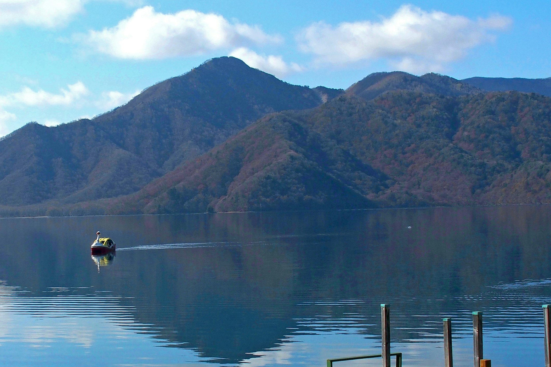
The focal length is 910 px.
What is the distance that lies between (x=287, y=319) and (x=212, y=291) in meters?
15.8

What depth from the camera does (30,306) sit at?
5421 centimetres

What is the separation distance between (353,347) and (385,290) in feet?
74.2

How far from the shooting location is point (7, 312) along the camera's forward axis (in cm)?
5152

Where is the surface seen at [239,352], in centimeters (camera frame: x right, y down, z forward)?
(-149, 699, 3740)

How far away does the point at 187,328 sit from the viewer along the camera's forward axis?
146 feet

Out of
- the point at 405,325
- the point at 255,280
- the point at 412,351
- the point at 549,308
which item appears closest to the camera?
the point at 549,308

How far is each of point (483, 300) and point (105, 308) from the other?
862 inches

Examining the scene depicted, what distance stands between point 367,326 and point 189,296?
749 inches

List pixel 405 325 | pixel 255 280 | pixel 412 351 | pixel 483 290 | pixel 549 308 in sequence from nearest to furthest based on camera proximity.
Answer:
pixel 549 308
pixel 412 351
pixel 405 325
pixel 483 290
pixel 255 280

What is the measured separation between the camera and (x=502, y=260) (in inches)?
3183

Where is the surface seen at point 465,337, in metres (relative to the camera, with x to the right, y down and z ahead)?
(8.02, 6.56, 39.13)

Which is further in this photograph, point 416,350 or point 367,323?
point 367,323

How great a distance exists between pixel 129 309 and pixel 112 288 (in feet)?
43.6

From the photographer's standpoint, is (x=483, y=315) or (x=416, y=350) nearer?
(x=416, y=350)

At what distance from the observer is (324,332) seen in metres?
41.6

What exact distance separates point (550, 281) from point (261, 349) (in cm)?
3012

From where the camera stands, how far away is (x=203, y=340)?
4064 cm

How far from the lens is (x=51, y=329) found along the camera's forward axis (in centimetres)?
4427

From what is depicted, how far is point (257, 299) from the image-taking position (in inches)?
2203

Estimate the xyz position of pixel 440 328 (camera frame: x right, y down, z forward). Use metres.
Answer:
(7.47, 6.64, 41.91)

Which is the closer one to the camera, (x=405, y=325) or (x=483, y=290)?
(x=405, y=325)

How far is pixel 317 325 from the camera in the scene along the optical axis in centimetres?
4392
